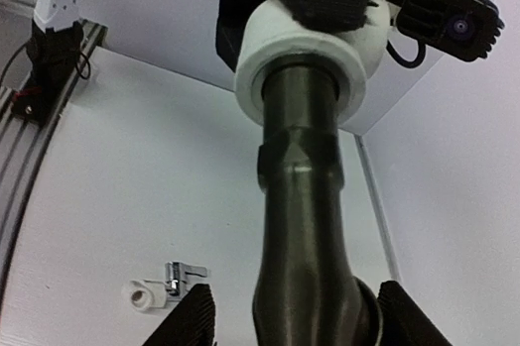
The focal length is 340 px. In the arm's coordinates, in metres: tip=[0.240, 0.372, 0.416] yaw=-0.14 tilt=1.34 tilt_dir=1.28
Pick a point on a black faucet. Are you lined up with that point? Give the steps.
Black faucet: pixel (299, 234)
Spot straight below the gripper: below the image
Error right in the image: about -0.027 m
Error up in the image: about -0.004 m
Image right, in the arm's axes = (cos(yaw), sin(yaw)) = (cos(-0.14), sin(-0.14)) = (0.990, -0.140)
Image up, in the arm's axes = (-sin(yaw), cos(yaw)) = (0.140, 0.990)
Move = error right * image right + error up * image up = -0.027 * (0.990, -0.140) + (-0.004) * (0.140, 0.990) = (-0.027, 0.000) m
Goal = tip + move = (0.240, 0.372) + (-0.027, 0.000) = (0.213, 0.372) m
Length of the move = sqrt((-0.027)^2 + 0.000^2) = 0.027 m
Lined up (within 0.02 m)? 0.027 >= 0.02, so no
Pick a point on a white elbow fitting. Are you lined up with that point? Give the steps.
White elbow fitting: pixel (306, 60)
Spot straight below the gripper: below the image
Error right in the image: about -0.029 m
Error up in the image: about 0.040 m
Image right, in the arm's axes = (cos(yaw), sin(yaw)) = (cos(-0.14), sin(-0.14)) = (0.990, -0.140)
Image up, in the arm's axes = (-sin(yaw), cos(yaw)) = (0.140, 0.990)
Move = error right * image right + error up * image up = -0.029 * (0.990, -0.140) + 0.040 * (0.140, 0.990) = (-0.023, 0.044) m
Goal = tip + move = (0.240, 0.372) + (-0.023, 0.044) = (0.217, 0.416) m
Length of the move = sqrt((-0.023)^2 + 0.044^2) = 0.050 m
Lined up (within 0.02 m)? 0.050 >= 0.02, so no
